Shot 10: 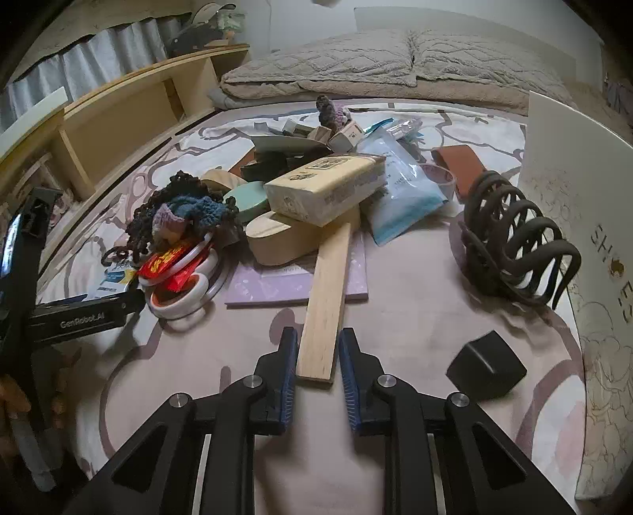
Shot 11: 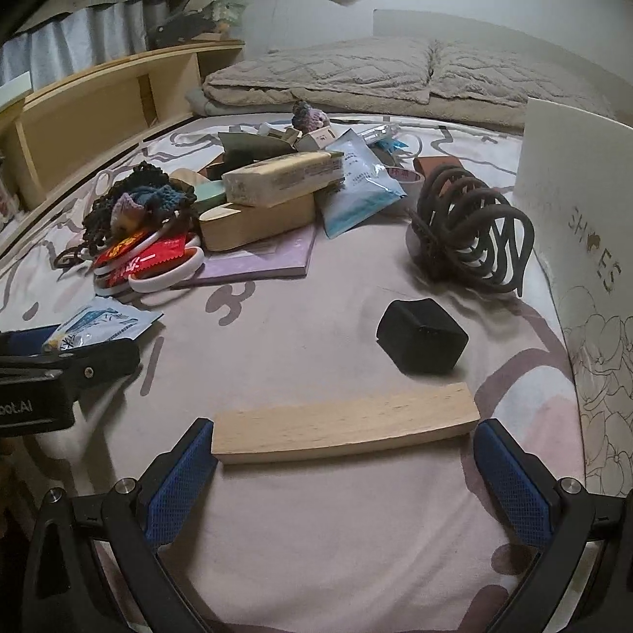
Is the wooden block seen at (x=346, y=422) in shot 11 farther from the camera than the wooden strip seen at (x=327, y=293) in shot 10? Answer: No
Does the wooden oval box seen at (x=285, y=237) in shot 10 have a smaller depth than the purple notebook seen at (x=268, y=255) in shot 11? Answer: Yes
